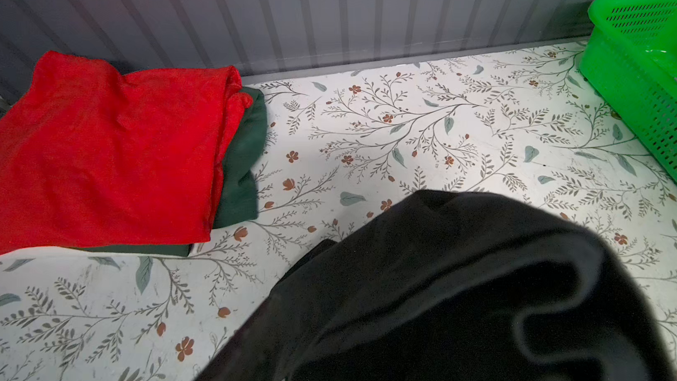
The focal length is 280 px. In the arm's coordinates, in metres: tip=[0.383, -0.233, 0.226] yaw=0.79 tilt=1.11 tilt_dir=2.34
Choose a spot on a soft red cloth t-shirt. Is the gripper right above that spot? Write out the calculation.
Soft red cloth t-shirt: pixel (99, 159)
Where the gripper would land: (365, 353)
Offset right in the image ≈ -0.286 m
Offset up in the image ≈ 0.161 m
Image right, in the arm's axes = (cos(yaw), sin(yaw)) = (cos(0.79), sin(0.79)) = (0.704, 0.710)
Image up, in the arm's axes = (-sin(yaw), cos(yaw)) = (-0.710, 0.704)
Move = offset right * image right + offset up * image up = -0.286 * (0.704, 0.710) + 0.161 * (-0.710, 0.704) = (-0.316, -0.090) m
New position = tip + move = (0.383, -0.233) + (-0.316, -0.090) = (0.067, -0.323) m
Distance to move = sqrt((-0.316)^2 + (-0.090)^2) = 0.329 m
Lined up (within 0.02 m)? 0.329 >= 0.02, so no
